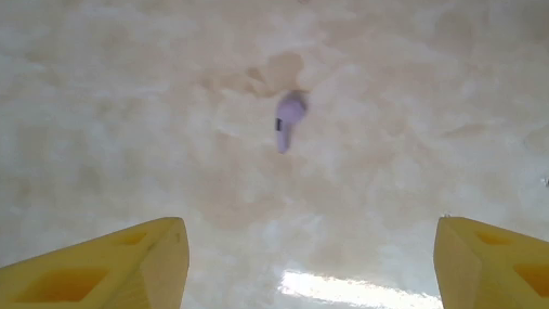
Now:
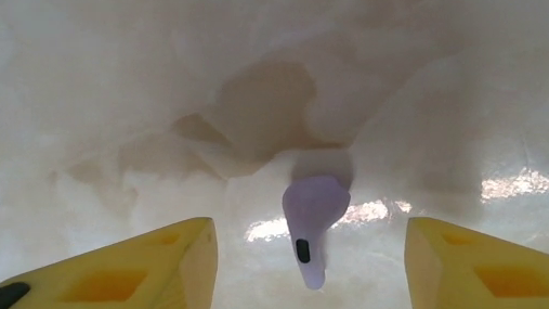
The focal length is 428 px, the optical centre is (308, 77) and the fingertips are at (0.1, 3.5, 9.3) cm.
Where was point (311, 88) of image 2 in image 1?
[302, 65]
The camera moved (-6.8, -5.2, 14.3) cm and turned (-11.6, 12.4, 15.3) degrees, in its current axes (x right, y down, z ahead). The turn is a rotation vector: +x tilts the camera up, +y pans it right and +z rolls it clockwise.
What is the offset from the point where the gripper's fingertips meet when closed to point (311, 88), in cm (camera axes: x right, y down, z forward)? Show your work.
Same point in image 1: (302, 65)
Lens distortion: small
Corrected for the turn = (302, 65) rotated by (11.6, -12.4, -15.3) degrees = (192, -9)
Shift in x = 192 − 311 = -119 px
Pixels from centre = 192 − 308 = -116 px
Depth = (focal length × move right − pixels from centre × move ahead) / shift = (428 × (-6.8) − (-116) × 14.3) / (-119) = (-2910.4 − (-1658.8)) / (-119) = -1251.6 / (-119) = 10.5 cm
Right of the camera = (x − centre x) × depth / focal length = (311 − 308) × 10.5 / 428 = 0.1 cm
Down from the camera = (y − centre y) × depth / focal length = (88 − 77) × 10.5 / 428 = 0.3 cm
Offset = (right, down, depth) − fingertips = (0.1, 0.3, 10.5) − (0.1, 3.5, 9.3) = (0.0, -3.2, 1.2) cm
Between the fingers? no
